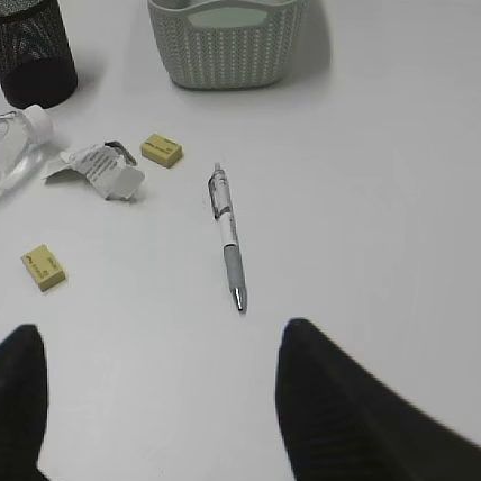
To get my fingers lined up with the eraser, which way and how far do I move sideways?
Left by 8.5 cm
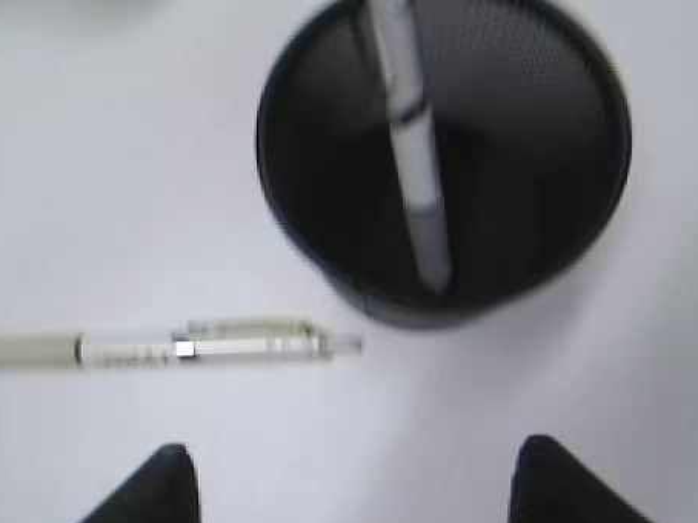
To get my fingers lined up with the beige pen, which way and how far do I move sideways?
Left by 7.0 cm
